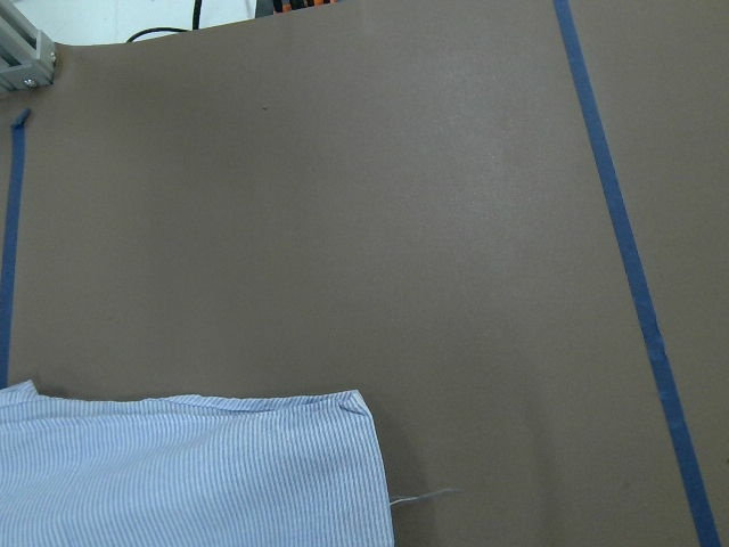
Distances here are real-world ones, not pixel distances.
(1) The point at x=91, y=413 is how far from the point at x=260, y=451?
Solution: about 4.4 inches
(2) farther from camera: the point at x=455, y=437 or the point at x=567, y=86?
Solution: the point at x=567, y=86
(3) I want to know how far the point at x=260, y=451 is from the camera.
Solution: about 11.8 inches
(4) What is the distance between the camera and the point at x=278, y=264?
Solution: about 13.2 inches
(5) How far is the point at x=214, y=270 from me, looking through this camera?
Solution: about 13.4 inches
